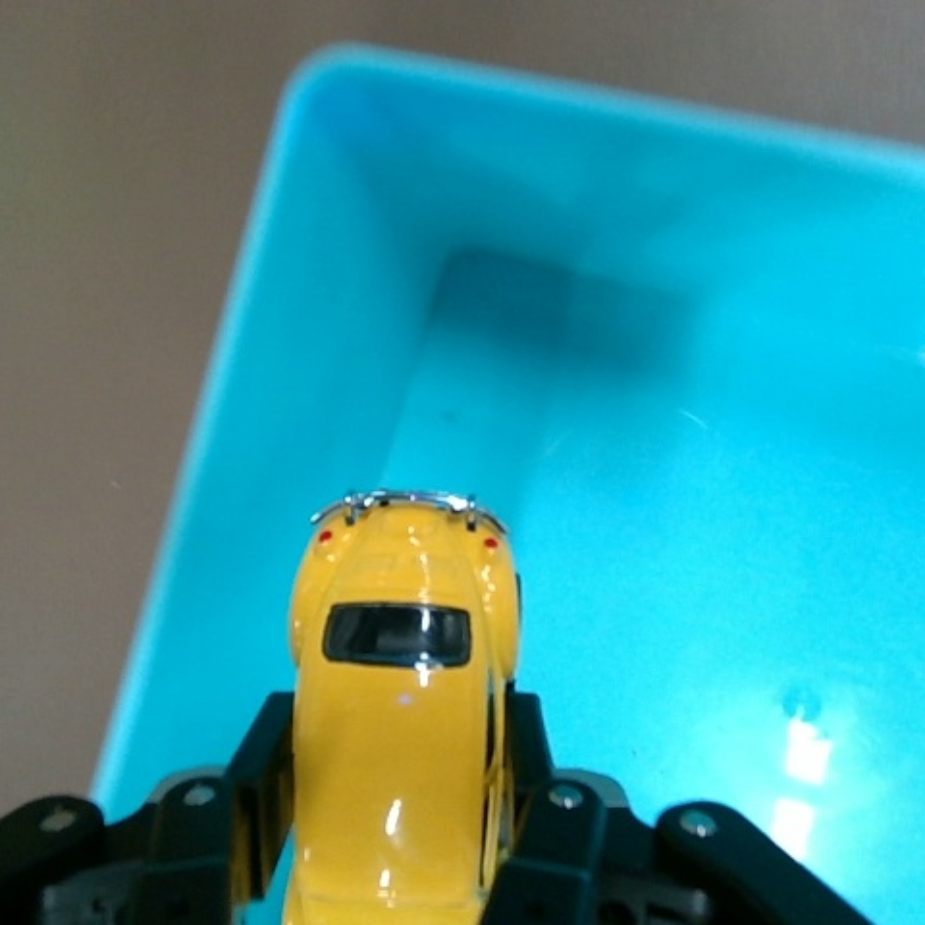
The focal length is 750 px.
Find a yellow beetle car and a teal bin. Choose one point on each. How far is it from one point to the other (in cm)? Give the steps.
Yellow beetle car: pixel (405, 596), depth ≈ 14.2 cm
Teal bin: pixel (740, 361), depth ≈ 22.8 cm
Gap across the image ≈ 11.3 cm
Depth gap = 22.8 - 14.2 = 8.6 cm
Total distance = √(gap across the image² + depth gap²) = √(11.3² + 8.6²) = 14.2 cm
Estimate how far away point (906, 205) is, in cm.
15.6
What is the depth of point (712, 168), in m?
0.17
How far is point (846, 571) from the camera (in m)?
0.22
